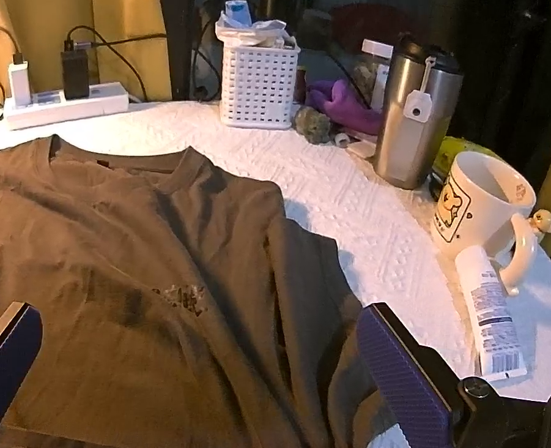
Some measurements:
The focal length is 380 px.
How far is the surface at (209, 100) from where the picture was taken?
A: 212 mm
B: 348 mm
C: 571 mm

C

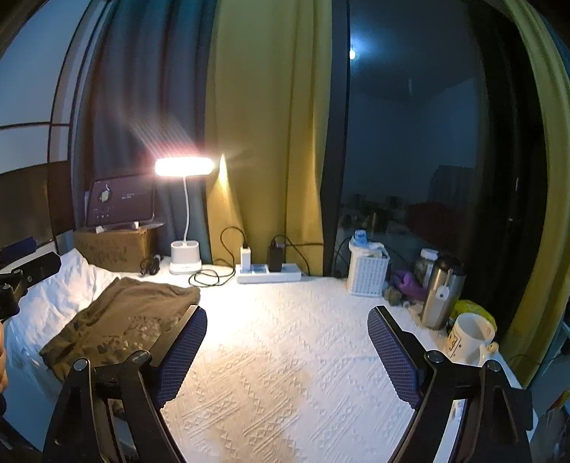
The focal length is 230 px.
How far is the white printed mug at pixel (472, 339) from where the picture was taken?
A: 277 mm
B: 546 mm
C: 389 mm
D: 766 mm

A

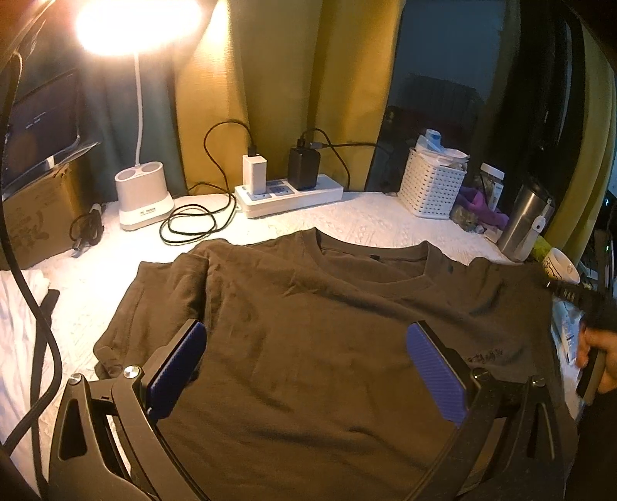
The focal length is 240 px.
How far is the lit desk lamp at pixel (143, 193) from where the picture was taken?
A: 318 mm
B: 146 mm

A

